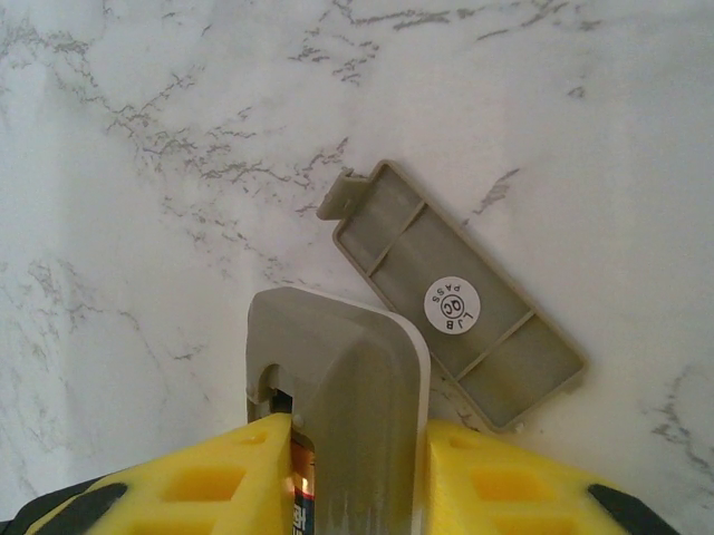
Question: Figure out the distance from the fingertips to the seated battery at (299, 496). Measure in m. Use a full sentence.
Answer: The straight-line distance between the gripper tips and the seated battery at (299, 496) is 0.017 metres.

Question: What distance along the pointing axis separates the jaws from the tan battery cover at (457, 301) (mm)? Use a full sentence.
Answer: Looking down the gripper's axis, the fingertips are behind the tan battery cover at (457, 301) by 6 millimetres.

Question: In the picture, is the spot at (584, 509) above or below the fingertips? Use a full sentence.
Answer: The spot at (584, 509) appears below the fingertips in the picture.

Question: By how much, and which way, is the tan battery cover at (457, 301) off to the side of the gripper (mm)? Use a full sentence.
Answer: The arm's lateral step to align the jaws with the tan battery cover at (457, 301) is 19 millimetres to the right.

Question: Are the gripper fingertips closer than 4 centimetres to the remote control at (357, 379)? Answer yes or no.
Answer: yes

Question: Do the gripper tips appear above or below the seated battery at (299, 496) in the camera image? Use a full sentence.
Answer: The gripper tips appear above the seated battery at (299, 496) in the camera image.

